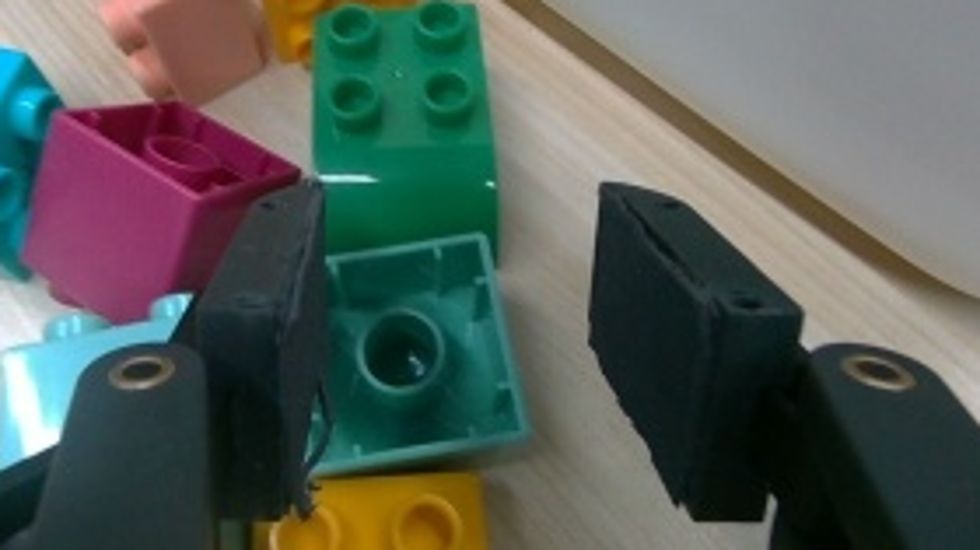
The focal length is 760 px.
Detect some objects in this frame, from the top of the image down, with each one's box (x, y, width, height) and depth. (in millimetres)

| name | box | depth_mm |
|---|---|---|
| teal toy block | [312, 0, 188, 256] | 132 |
| pink toy block | [21, 102, 280, 224] | 119 |
| teal toy block | [312, 235, 216, 241] | 121 |

